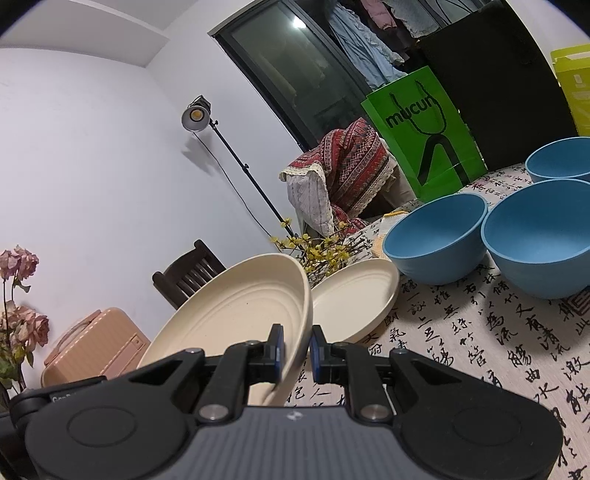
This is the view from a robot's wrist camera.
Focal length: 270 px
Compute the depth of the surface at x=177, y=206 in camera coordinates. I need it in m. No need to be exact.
1.36 m
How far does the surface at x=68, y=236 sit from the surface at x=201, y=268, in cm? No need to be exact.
65 cm
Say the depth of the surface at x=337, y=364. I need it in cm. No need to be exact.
9 cm
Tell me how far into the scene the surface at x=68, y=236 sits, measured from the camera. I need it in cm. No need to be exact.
71 cm
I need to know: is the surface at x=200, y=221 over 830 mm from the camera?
yes
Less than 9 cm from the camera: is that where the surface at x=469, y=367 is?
no
